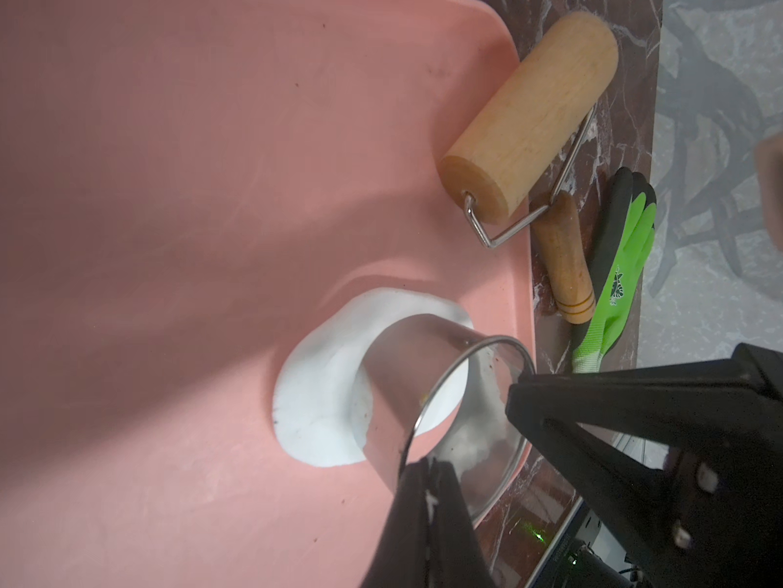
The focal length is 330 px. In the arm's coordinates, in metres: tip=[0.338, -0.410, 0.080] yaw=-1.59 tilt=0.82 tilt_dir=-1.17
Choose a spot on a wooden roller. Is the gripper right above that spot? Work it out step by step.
Wooden roller: pixel (529, 117)
Where the gripper would land: (335, 410)
Gap right in the picture ≈ 0.077 m
Gap up in the picture ≈ 0.111 m
Picture right, in the arm's axes = (cos(yaw), sin(yaw)) = (cos(-1.59), sin(-1.59)) = (-0.019, -1.000)
Picture up, in the arm's axes = (-sin(yaw), cos(yaw)) = (1.000, -0.019)
Move = gap right × picture right + gap up × picture up = 0.077 × (-0.019, -1.000) + 0.111 × (1.000, -0.019) = (0.110, -0.079) m
Target = tip + move = (0.338, -0.410) + (0.110, -0.079) = (0.448, -0.489) m
Length of the move = √(0.110² + (-0.079)²) = 0.135 m
Lined up (within 0.02 m)? 0.135 ≥ 0.02, so no
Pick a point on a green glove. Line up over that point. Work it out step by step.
Green glove: pixel (620, 274)
Where the gripper would land: (335, 410)
Gap right in the picture ≈ 0.311 m
Gap up in the picture ≈ 0.026 m
Picture right, in the arm's axes = (cos(yaw), sin(yaw)) = (cos(-1.59), sin(-1.59)) = (-0.019, -1.000)
Picture up, in the arm's axes = (-sin(yaw), cos(yaw)) = (1.000, -0.019)
Move = gap right × picture right + gap up × picture up = 0.311 × (-0.019, -1.000) + 0.026 × (1.000, -0.019) = (0.020, -0.311) m
Target = tip + move = (0.338, -0.410) + (0.020, -0.311) = (0.358, -0.721) m
Length of the move = √(0.020² + (-0.311)²) = 0.312 m
Lined up before the move (within 0.02 m)? 0.312 ≥ 0.02, so no
